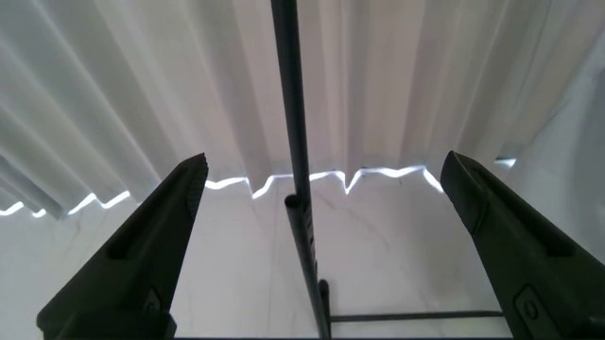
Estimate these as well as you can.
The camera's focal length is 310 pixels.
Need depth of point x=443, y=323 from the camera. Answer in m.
0.973 m

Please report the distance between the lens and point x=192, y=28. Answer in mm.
883 mm

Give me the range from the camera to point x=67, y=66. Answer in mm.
988 mm

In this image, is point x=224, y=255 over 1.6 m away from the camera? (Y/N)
N

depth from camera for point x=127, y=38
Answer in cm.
94.5 cm

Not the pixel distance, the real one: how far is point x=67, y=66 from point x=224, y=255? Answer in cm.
85.8 cm

